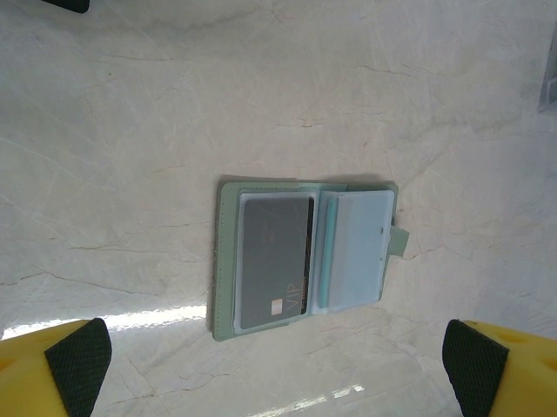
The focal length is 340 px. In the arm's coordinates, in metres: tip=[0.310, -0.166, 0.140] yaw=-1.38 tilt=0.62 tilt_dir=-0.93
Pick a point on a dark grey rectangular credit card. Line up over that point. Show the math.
Dark grey rectangular credit card: pixel (273, 261)
Spot straight below the gripper: (159, 236)
Gap right in the image ≈ 0.070 m
Gap up in the image ≈ -0.026 m
Image right, in the arm's axes = (cos(yaw), sin(yaw)) = (cos(-1.38), sin(-1.38)) = (0.190, -0.982)
Image up, in the arm's axes = (-sin(yaw), cos(yaw)) = (0.982, 0.190)
Move = gap right · image right + gap up · image up = 0.070 · (0.190, -0.982) + (-0.026) · (0.982, 0.190) = (-0.012, -0.074) m
New position = tip + move = (0.310, -0.166) + (-0.012, -0.074) = (0.298, -0.240) m
Distance to move = √((-0.012)² + (-0.074)²) = 0.075 m
Lined up before the move (within 0.02 m)? 0.075 ≥ 0.02, so no
